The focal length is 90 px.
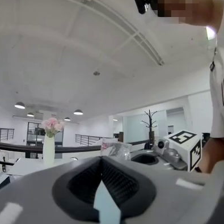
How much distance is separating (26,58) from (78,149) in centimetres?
349.7

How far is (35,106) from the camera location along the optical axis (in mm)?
4551

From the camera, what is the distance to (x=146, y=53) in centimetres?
240.3

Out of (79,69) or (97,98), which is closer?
(79,69)

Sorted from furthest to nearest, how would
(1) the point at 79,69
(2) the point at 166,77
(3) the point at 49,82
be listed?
1. (3) the point at 49,82
2. (1) the point at 79,69
3. (2) the point at 166,77

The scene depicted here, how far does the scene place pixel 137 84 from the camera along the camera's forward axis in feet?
10.667

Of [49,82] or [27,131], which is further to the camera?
[27,131]

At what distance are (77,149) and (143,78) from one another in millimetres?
3182

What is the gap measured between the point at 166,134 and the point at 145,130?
3.726 feet

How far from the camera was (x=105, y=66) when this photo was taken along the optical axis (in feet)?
9.648

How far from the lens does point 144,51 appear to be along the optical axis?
2.345 meters

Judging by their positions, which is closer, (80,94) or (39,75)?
(39,75)

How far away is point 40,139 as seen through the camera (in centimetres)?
502.9

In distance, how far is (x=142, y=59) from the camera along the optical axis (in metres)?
2.639

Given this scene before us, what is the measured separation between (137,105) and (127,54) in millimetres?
1746

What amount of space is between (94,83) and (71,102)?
2643mm

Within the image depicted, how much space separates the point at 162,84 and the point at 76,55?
2.925 meters

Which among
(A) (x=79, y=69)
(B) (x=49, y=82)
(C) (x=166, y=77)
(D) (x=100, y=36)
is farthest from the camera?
(B) (x=49, y=82)

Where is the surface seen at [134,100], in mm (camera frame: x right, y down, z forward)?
(865, -452, 3250)

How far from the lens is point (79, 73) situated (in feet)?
10.227

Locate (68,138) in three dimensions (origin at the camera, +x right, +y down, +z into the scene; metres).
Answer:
(-3.140, 1.937, 5.620)

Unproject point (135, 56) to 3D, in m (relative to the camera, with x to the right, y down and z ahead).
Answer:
(0.813, -1.798, 2.531)

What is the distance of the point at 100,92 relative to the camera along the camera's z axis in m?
4.583
